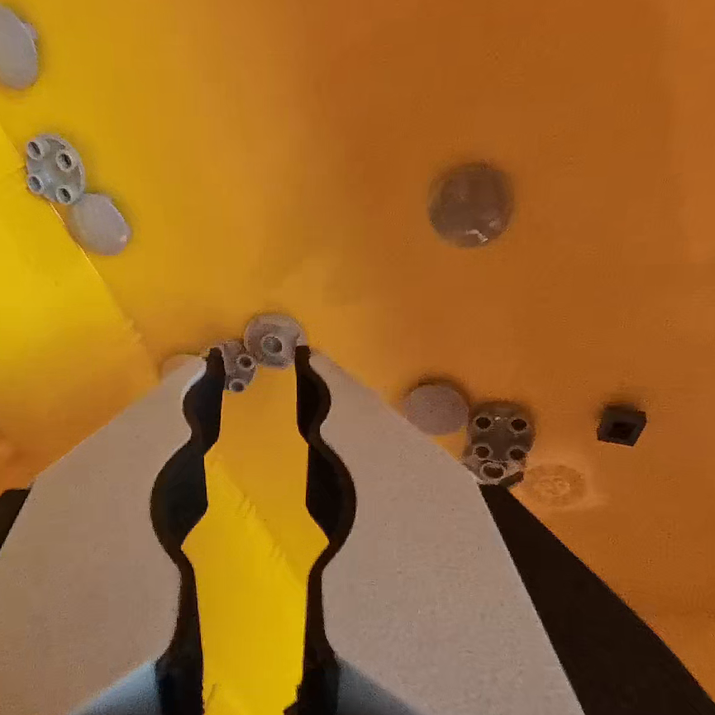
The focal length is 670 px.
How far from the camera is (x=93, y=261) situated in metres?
0.166

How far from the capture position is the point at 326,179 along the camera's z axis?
0.143 m

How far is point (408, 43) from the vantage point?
12.6 centimetres

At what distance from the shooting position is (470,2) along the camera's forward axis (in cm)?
12.1

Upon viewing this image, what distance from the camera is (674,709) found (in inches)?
2.68

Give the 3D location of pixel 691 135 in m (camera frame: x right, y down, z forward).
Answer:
(0.055, -0.036, 0.127)

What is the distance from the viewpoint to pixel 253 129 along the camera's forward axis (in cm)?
13.9

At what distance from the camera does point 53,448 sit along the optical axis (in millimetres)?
147

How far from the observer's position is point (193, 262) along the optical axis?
160 millimetres

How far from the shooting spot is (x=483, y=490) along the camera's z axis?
97mm

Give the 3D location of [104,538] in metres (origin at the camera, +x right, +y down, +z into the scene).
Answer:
(-0.033, 0.024, 0.081)
